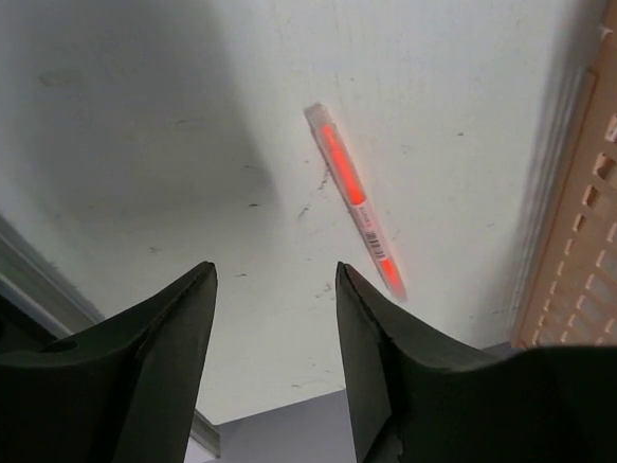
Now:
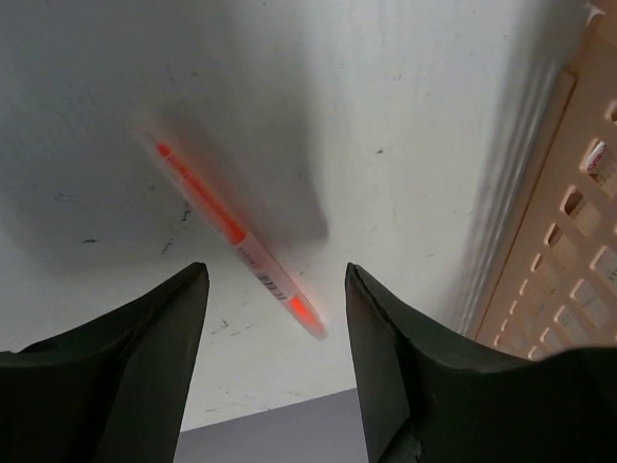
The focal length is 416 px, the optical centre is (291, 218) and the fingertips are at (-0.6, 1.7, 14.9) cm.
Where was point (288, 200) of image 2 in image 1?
[395, 171]
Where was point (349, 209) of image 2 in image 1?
[435, 180]
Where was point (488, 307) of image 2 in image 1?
[536, 280]
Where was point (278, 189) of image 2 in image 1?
[390, 162]
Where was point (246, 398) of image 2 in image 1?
[327, 373]
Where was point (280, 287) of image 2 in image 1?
[382, 245]
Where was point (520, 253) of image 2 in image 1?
[560, 230]
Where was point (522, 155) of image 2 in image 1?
[560, 137]
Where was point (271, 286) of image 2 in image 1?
[375, 244]
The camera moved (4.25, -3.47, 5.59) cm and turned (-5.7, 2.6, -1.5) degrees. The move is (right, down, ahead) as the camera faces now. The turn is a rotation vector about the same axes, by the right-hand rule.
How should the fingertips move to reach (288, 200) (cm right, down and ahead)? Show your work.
In image 1: (395, 171)
Lens distortion: small
With the camera's turn undone = (395, 171) rotated by (5.7, -2.6, 1.5) degrees = (378, 132)
Shift in x = 378 - 288 = 90 px
Pixels from centre = 378 - 291 = 87 px
Depth = (focal length * move right - pixels from centre * move ahead) / shift = (416 * 4.25 - 87 * 5.59) / 90 = (1768 - 486.33) / 90 = 1281.67 / 90 = 14.2 cm
Right of the camera = (x - centre x) * depth / focal length = (288 - 291) * 14.2 / 416 = -0.1 cm
Down from the camera = (y - centre y) * depth / focal length = (200 - 218) * 14.2 / 416 = -0.6 cm
Offset = (right, down, depth) - fingertips = (-0.1, -0.6, 14.2) - (-0.6, 1.7, 14.9) = (0.5, -2.3, -0.7) cm
Is that point where the fingertips would close? no
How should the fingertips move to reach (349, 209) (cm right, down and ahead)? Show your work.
In image 1: (435, 180)
Lens distortion: small
With the camera's turn undone = (435, 180) rotated by (5.7, -2.6, 1.5) degrees = (417, 142)
Shift in x = 417 - 349 = 68 px
Pixels from centre = 417 - 291 = 126 px
Depth = (focal length * move right - pixels from centre * move ahead) / shift = (416 * 4.25 - 126 * 5.59) / 68 = (1768 - 704.34) / 68 = 1063.66 / 68 = 15.6 cm
Right of the camera = (x - centre x) * depth / focal length = (349 - 291) * 15.6 / 416 = 2.2 cm
Down from the camera = (y - centre y) * depth / focal length = (209 - 218) * 15.6 / 416 = -0.3 cm
Offset = (right, down, depth) - fingertips = (2.2, -0.3, 15.6) - (-0.6, 1.7, 14.9) = (2.8, -2.0, 0.7) cm
Is that point where the fingertips would close? no
